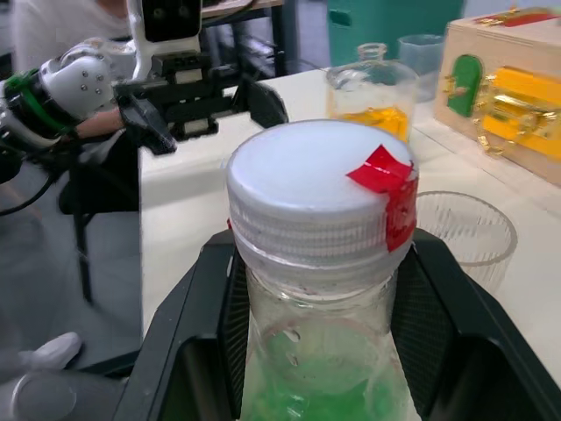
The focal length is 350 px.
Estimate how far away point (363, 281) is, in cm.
6.3
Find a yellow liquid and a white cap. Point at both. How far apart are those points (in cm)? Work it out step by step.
Yellow liquid: pixel (392, 120), depth ≈ 36.9 cm
White cap: pixel (308, 227), depth ≈ 5.6 cm
Gap across the image ≈ 15.0 cm
Depth gap = 36.9 − 5.6 = 31.3 cm
Straight-line distance = √(gap across the image² + depth gap²) = √(15.0² + 31.3²) = 34.7 cm
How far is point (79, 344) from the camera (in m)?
1.069
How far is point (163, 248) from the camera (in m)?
0.337
